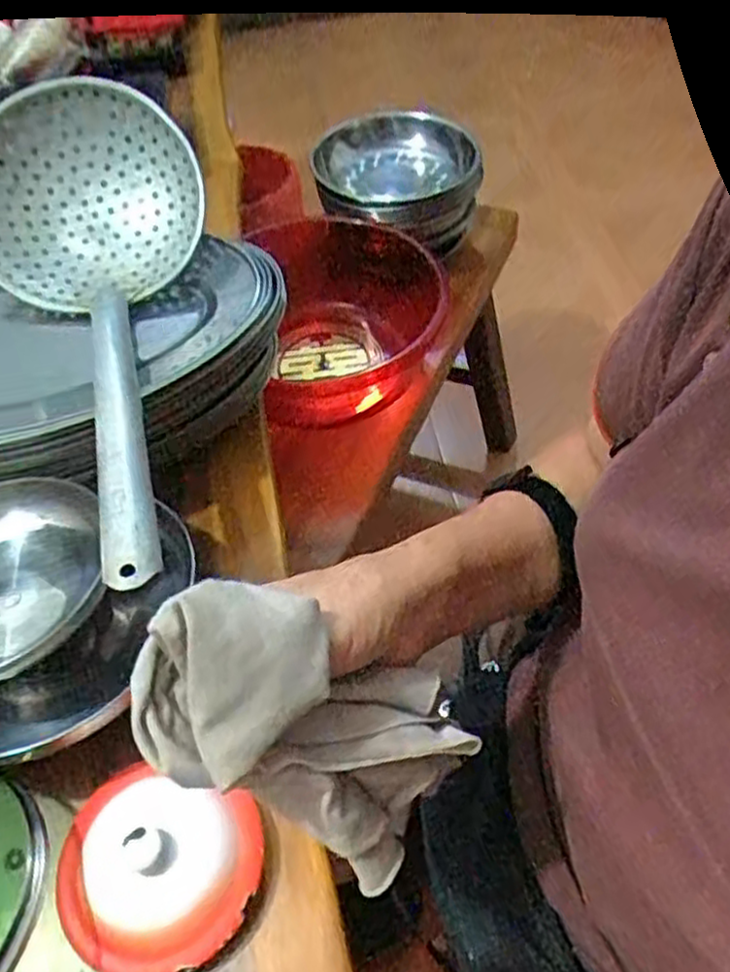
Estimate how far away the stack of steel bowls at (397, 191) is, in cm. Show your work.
Edge pixels: (311, 174), (483, 174)
Actual size ≈ 24.2 cm
Apparent size = 483 - 311 = 172 px
Focal length ≈ 760 px
Depth = focal length · actual size / apparent size = 760 · 24.2 / 172 = 106.9 cm
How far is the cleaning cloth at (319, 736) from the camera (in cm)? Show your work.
Edge pixels: (152, 617), (434, 788)
Actual size ≈ 13.3 cm
Apparent size = √((434 - 152)² + (788 - 617)²) = 330 px
Depth = focal length · actual size / apparent size = 760 · 13.3 / 330 = 30.6 cm
